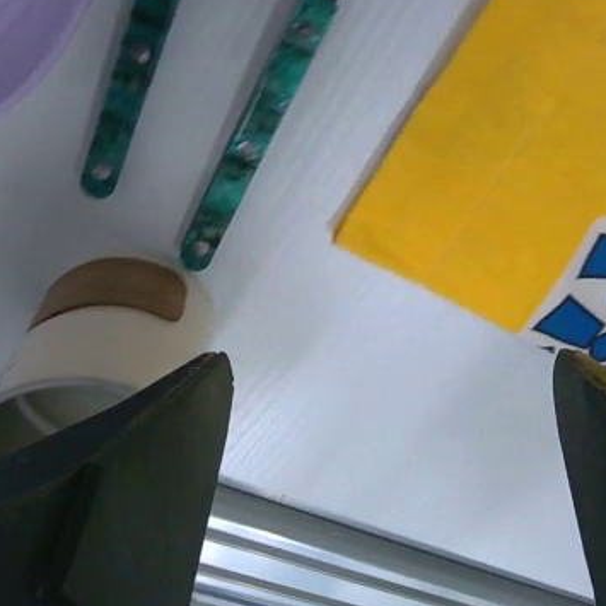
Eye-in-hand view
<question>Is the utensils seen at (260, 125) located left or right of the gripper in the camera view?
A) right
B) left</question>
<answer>B</answer>
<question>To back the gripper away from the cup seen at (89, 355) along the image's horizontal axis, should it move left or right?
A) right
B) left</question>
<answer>A</answer>
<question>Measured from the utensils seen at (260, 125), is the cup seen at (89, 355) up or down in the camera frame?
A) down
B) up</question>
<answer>A</answer>
